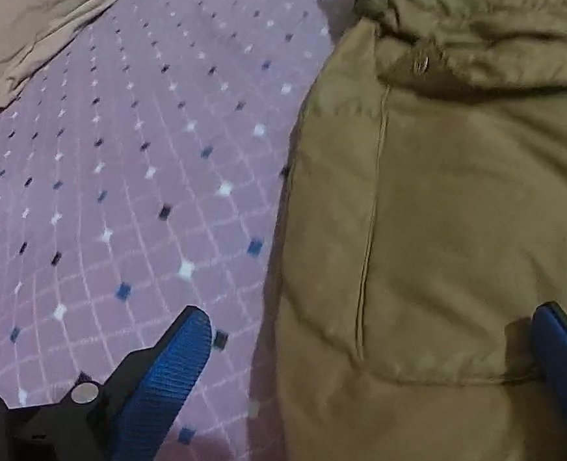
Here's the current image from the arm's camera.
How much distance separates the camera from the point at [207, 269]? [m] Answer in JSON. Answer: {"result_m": 0.185}
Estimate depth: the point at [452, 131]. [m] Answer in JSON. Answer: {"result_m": 0.175}
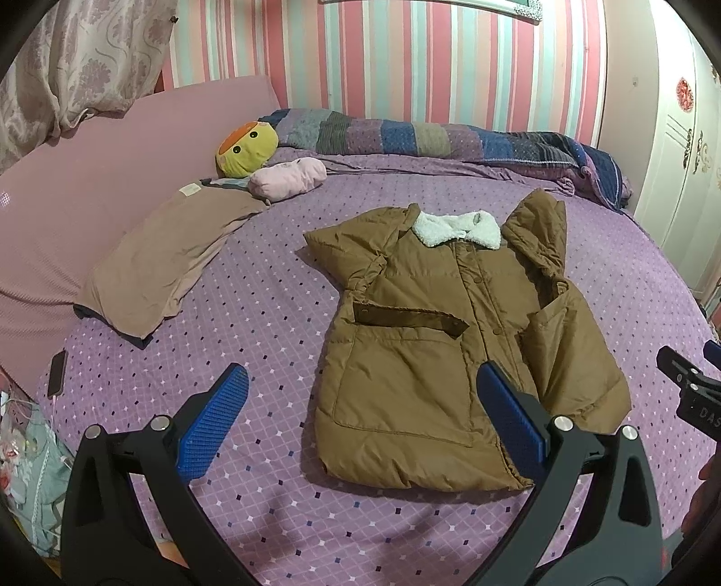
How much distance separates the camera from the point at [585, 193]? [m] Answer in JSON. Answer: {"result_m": 1.023}
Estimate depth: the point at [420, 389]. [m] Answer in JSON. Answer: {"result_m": 0.367}
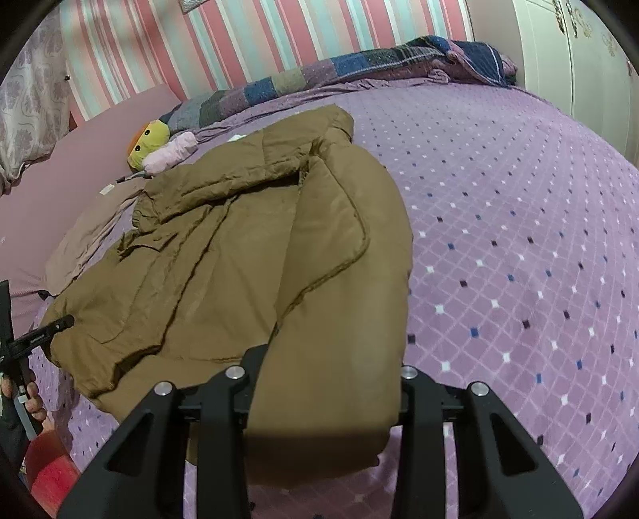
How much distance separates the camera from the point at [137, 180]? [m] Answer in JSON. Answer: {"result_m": 0.854}
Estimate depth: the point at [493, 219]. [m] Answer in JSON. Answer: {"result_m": 0.235}
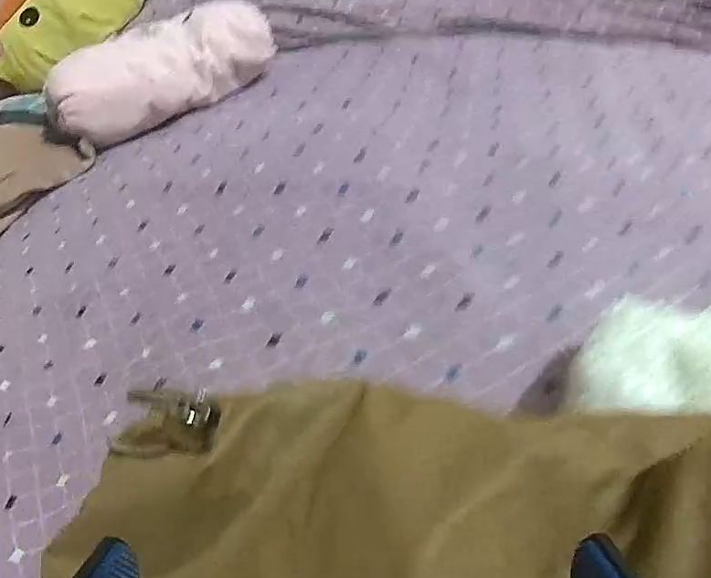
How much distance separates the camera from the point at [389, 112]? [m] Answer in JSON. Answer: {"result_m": 0.550}
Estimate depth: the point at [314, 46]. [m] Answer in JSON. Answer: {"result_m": 0.790}
